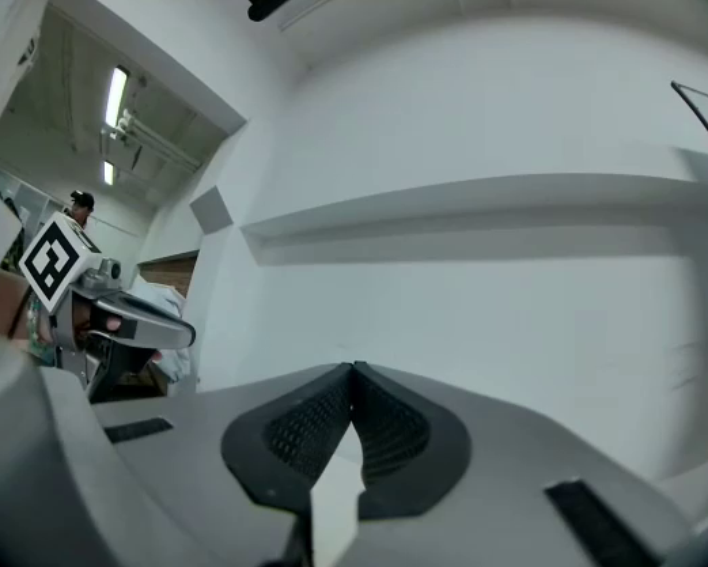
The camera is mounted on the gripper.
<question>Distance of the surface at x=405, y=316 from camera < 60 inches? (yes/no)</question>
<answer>yes</answer>
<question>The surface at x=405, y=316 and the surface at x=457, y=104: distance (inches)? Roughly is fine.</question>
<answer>30</answer>
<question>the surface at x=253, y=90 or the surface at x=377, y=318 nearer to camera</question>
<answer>surface at x=377, y=318</answer>
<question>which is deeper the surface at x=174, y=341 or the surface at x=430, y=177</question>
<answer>surface at x=430, y=177</answer>
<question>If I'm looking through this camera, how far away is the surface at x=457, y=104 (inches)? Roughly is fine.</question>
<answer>20</answer>
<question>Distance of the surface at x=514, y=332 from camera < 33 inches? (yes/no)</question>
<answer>yes</answer>
